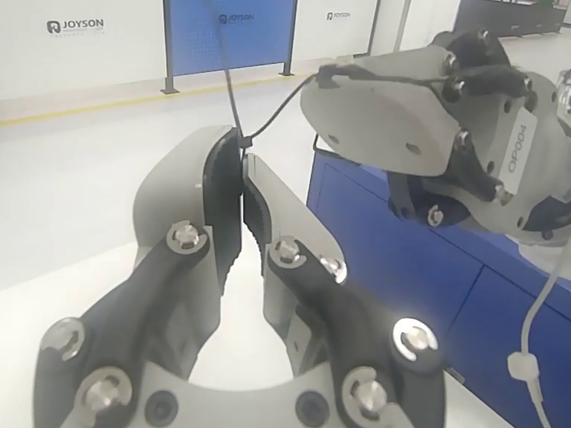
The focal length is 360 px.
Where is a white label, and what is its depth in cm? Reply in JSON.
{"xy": [526, 125], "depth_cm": 17.6}
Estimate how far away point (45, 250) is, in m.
1.503
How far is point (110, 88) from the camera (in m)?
3.147
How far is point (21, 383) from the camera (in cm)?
37.7
